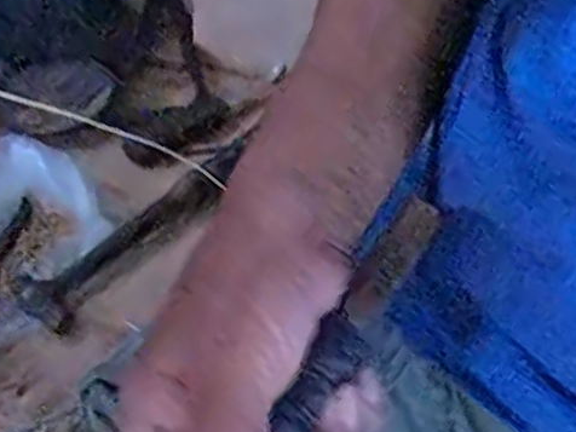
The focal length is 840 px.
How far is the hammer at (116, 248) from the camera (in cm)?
57.2
